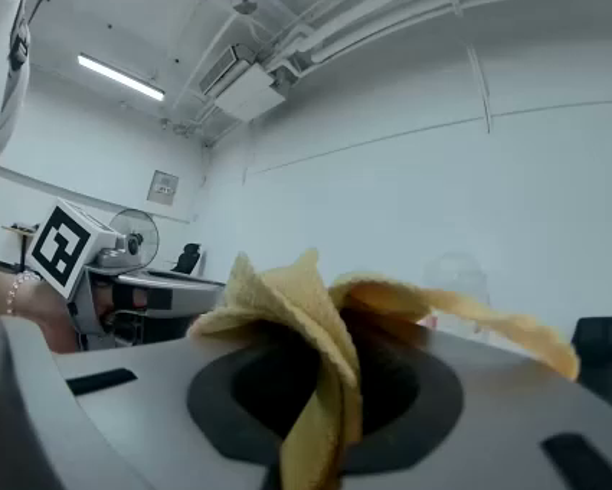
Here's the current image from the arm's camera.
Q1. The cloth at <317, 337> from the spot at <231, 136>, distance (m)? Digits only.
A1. 3.82

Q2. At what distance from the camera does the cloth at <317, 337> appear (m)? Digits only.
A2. 0.08

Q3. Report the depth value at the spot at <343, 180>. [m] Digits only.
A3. 1.46

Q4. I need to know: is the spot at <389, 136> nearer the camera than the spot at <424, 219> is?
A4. nope

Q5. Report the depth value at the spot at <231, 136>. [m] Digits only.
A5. 3.23

